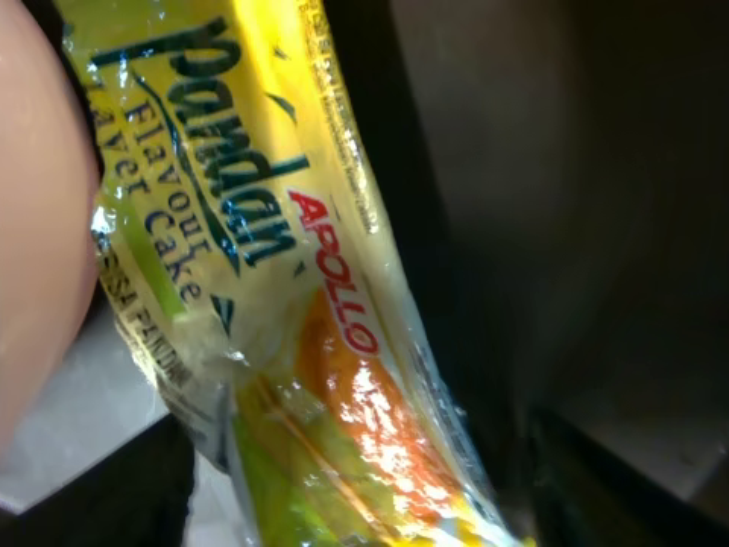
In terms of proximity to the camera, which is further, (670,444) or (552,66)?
(670,444)

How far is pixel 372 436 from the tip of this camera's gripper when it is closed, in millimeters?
7

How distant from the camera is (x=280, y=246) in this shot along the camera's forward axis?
0.276ft

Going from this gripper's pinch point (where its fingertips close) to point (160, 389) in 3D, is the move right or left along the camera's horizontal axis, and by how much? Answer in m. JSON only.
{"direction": "left", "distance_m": 0.031}

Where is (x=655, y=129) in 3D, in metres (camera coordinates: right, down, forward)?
(0.051, -0.025, 0.088)

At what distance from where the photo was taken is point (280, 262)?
0.277 ft

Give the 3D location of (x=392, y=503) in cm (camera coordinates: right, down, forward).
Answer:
(0.5, 4.4, 9.5)

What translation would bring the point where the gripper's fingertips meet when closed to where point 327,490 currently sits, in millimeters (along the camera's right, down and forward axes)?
(-4, 6, -3)

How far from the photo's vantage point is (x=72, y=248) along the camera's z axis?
0.068 m

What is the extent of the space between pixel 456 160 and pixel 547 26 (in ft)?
0.086

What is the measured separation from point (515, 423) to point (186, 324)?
7.0 cm

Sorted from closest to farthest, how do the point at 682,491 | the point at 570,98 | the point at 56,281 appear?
the point at 56,281
the point at 570,98
the point at 682,491

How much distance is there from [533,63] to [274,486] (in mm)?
88

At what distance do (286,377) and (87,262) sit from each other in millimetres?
38

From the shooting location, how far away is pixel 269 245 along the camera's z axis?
0.275ft

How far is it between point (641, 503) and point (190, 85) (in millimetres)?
89

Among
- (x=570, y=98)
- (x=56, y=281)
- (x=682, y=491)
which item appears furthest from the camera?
(x=682, y=491)

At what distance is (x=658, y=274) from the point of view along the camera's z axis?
0.095 meters

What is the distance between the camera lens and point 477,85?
0.086m

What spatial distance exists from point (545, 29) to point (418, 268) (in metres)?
0.046

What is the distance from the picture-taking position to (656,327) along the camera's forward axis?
98mm

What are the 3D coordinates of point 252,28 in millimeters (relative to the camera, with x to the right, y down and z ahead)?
(-17, -38, 76)

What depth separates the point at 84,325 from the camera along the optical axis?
9.9 cm

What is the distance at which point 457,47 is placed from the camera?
3.31 inches

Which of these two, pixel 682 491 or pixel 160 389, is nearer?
pixel 160 389
